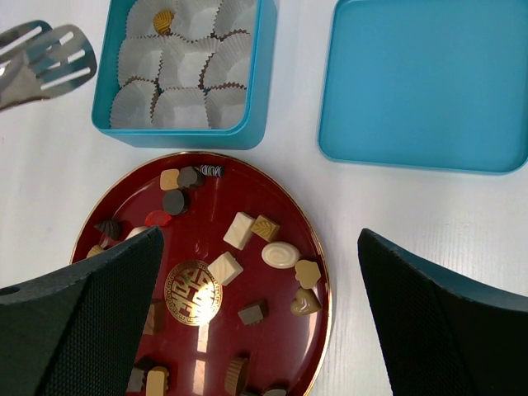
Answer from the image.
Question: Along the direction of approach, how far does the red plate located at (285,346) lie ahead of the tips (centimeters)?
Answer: Moving straight along its axis, the tool tip reaches the level of the red plate located at (285,346) after 0.8 centimeters.

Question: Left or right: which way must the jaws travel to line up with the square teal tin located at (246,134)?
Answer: In the photo, the square teal tin located at (246,134) is found to the left of the gripper.

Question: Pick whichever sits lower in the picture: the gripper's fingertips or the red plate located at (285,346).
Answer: In the picture, the red plate located at (285,346) appears lower than the gripper's fingertips.

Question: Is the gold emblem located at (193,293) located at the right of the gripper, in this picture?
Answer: No

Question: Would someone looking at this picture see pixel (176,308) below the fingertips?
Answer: Yes.

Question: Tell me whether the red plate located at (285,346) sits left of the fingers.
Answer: No

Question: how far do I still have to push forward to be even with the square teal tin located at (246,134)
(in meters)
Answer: The approach depth from the fingertips to the square teal tin located at (246,134) is about 0.171 meters.

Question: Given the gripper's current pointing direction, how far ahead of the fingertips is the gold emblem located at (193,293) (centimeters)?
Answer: The gold emblem located at (193,293) lies ahead of the gripper tips, along the gripper axis, by 6.2 centimeters.

